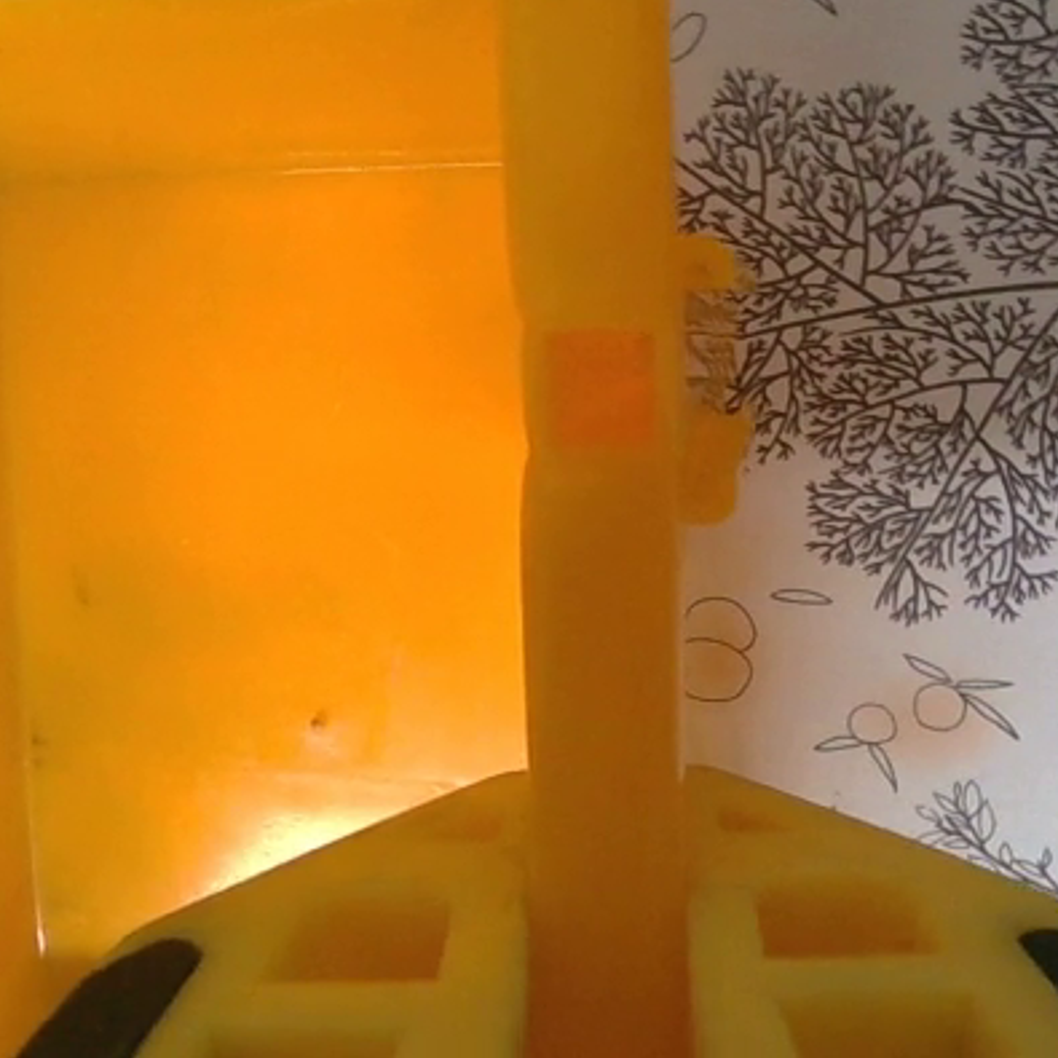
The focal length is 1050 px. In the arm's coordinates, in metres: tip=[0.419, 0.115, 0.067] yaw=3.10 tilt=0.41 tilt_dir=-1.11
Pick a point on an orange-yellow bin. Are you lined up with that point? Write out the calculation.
Orange-yellow bin: at (204, 306)
Spot straight below the gripper: (677, 647)
Gap right in the image ≈ -0.066 m
Gap up in the image ≈ 0.048 m
Image right, in the arm's axes = (cos(yaw), sin(yaw)) = (cos(3.10), sin(3.10)) = (-0.999, 0.042)
Image up, in the arm's axes = (-sin(yaw), cos(yaw)) = (-0.042, -0.999)
Move = gap right × image right + gap up × image up = -0.066 × (-0.999, 0.042) + 0.048 × (-0.042, -0.999) = (0.064, -0.051) m
Target = tip + move = (0.419, 0.115) + (0.064, -0.051) = (0.483, 0.064) m
Length of the move = √(0.064² + (-0.051)²) = 0.082 m
Lined up (within 0.02 m)? 0.082 ≥ 0.02, so no
